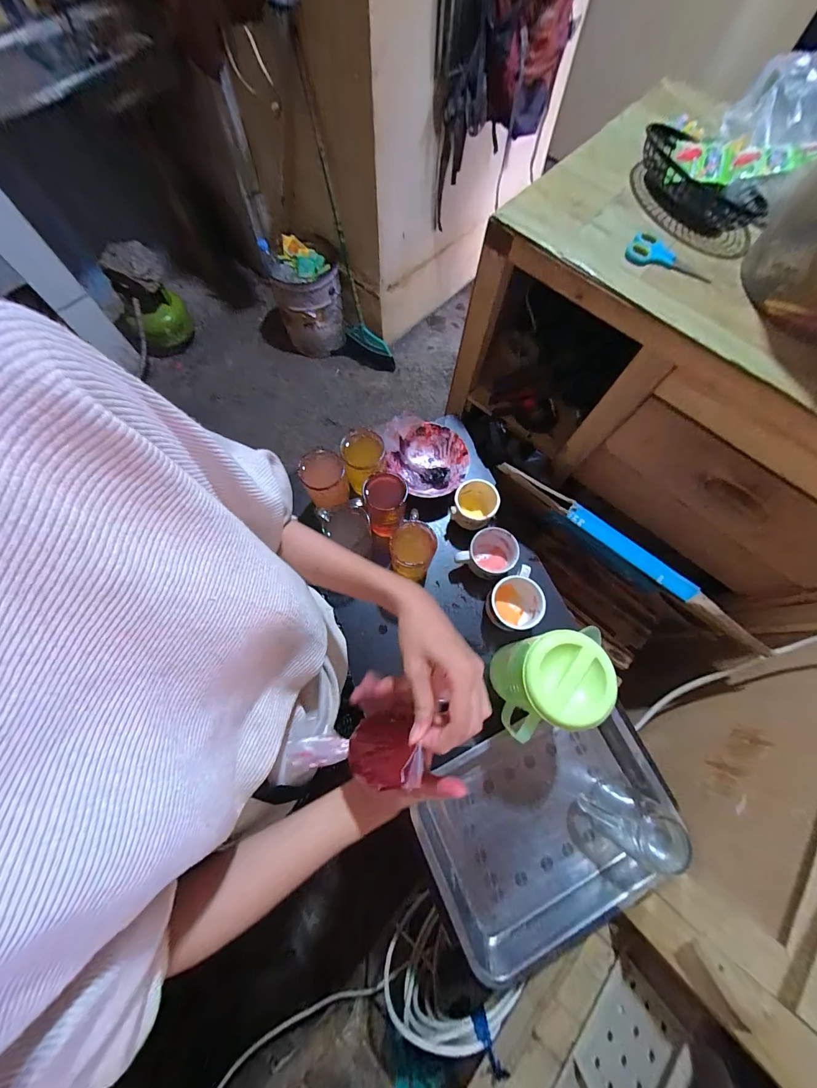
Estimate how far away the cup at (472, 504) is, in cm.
66.5
